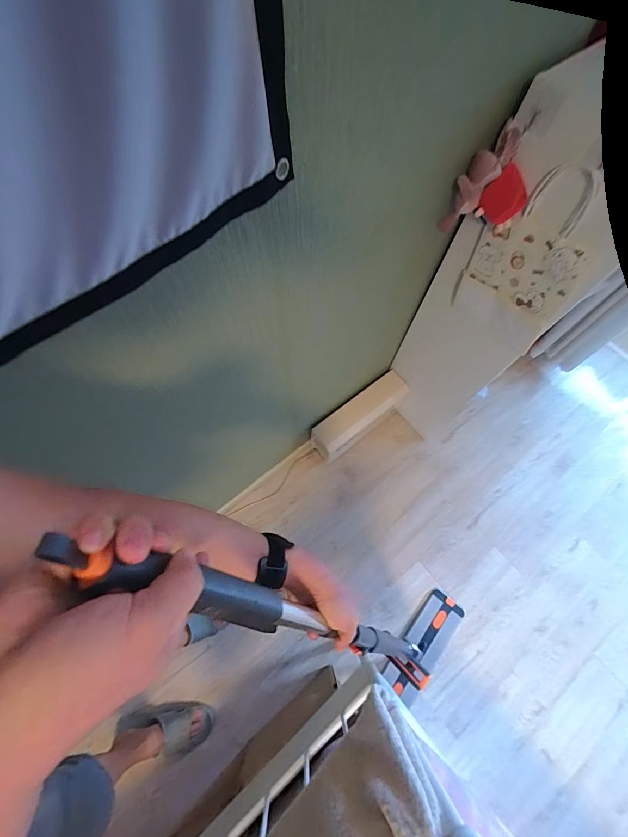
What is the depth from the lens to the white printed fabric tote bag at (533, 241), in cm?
64.2
